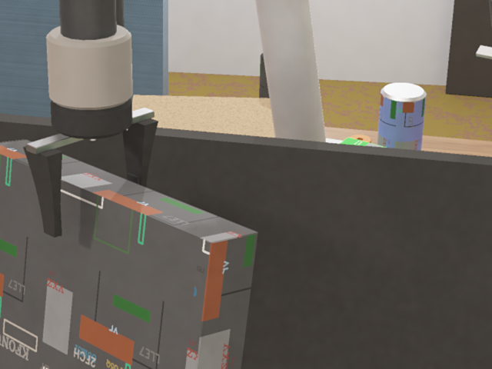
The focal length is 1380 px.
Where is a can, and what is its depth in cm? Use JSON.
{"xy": [401, 116], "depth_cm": 200.7}
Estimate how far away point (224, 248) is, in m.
1.062
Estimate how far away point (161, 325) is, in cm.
109.9
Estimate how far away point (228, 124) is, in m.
1.988
